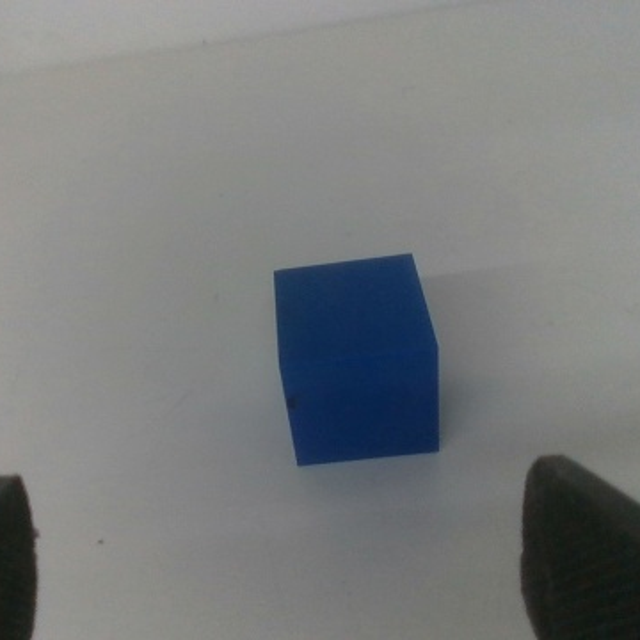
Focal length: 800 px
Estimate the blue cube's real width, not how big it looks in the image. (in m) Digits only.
0.046
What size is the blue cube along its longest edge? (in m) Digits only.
0.065
